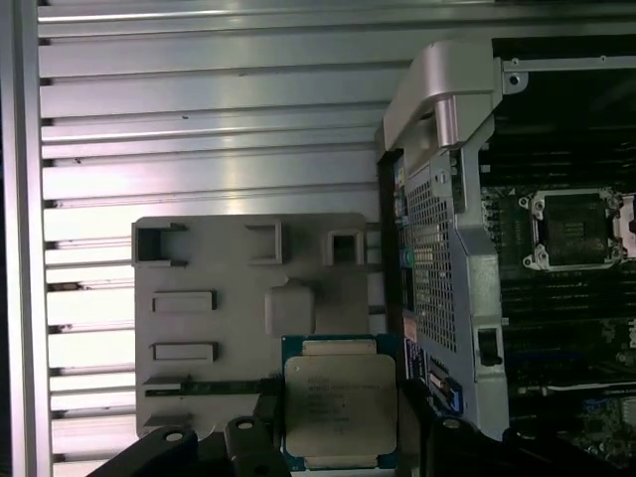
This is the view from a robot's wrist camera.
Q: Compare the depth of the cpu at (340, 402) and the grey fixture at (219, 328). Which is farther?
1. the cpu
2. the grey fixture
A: 2. the grey fixture
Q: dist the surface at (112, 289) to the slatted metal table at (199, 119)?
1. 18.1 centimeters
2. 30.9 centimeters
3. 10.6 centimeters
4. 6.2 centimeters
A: 1. 18.1 centimeters
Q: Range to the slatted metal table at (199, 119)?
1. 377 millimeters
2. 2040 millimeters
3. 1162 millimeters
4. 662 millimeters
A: 1. 377 millimeters
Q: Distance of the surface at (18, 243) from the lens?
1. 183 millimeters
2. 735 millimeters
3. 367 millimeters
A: 3. 367 millimeters
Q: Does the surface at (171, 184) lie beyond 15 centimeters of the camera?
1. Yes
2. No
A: 1. Yes
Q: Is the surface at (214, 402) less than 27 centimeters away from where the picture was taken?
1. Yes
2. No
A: 2. No
